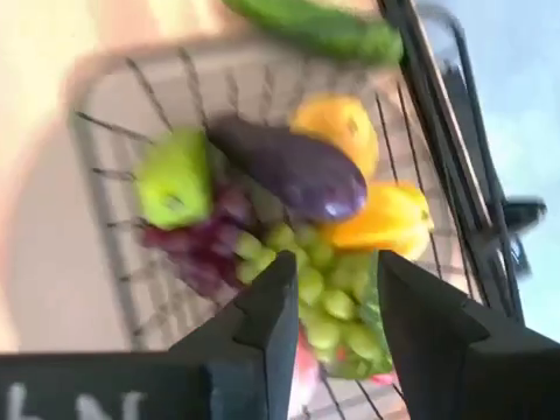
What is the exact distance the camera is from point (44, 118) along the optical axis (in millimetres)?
303

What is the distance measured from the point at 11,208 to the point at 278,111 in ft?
0.735

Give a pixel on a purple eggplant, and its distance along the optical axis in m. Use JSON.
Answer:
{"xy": [293, 169], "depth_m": 0.215}

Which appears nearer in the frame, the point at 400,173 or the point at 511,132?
the point at 400,173

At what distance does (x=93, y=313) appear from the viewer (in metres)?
0.307

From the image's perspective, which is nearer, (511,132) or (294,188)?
(294,188)

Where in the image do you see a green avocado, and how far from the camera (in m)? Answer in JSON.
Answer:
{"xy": [173, 179], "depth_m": 0.204}

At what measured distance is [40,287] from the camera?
0.302 meters

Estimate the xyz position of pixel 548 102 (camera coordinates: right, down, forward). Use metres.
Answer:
(0.909, -0.365, 1.226)

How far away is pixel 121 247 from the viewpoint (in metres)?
0.311

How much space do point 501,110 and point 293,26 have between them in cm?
115.3

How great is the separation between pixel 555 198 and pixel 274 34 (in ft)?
4.368

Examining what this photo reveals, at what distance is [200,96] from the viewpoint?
1.047 ft

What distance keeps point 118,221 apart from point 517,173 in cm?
129.7

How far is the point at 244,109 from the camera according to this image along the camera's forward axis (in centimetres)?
32.4

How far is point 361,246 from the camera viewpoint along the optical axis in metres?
0.255

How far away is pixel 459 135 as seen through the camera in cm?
33.3

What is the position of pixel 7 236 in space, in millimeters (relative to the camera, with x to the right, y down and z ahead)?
(-210, 20, 299)
